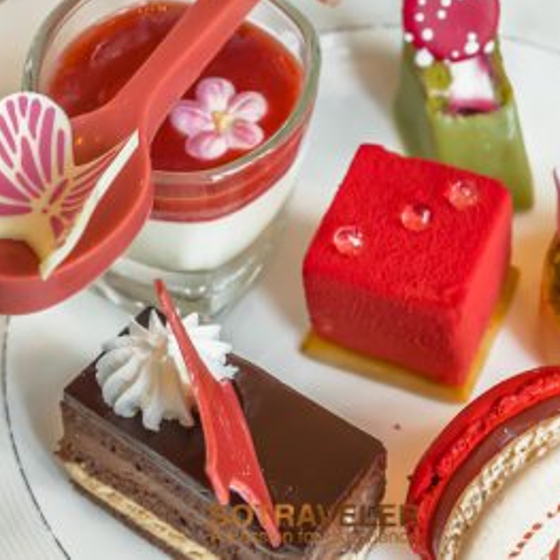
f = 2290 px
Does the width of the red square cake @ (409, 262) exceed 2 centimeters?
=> yes
